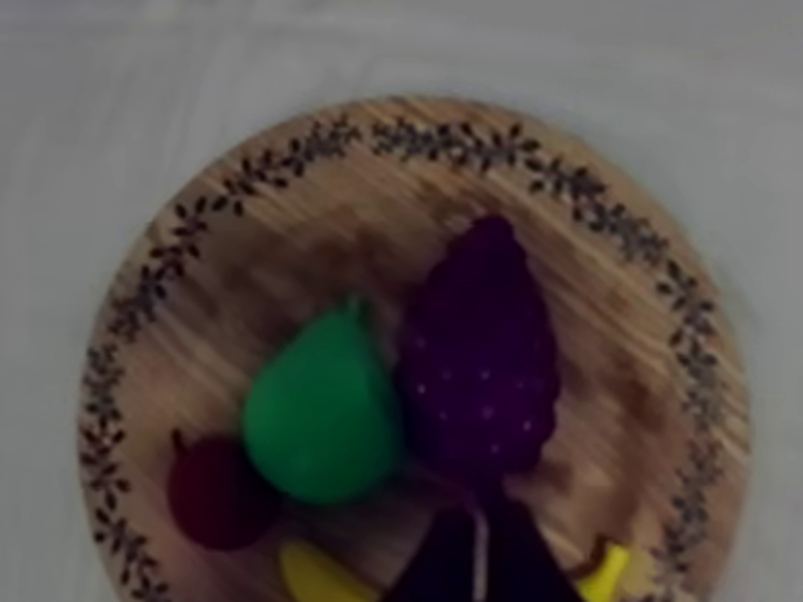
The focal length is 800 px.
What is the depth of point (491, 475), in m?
0.307
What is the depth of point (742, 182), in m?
0.367
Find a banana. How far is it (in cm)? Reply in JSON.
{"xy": [336, 600], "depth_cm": 32.5}
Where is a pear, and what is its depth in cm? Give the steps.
Position in the image: (322, 417)
Endpoints: (291, 342), (350, 500)
Apparent size = √((350 − 291)² + (500 − 342)²) = 169 px
Actual size ≈ 6.6 cm
Depth = focal length × actual size / apparent size = 800 × 6.6 / 169 = 31.2 cm
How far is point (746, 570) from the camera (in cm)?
35.0
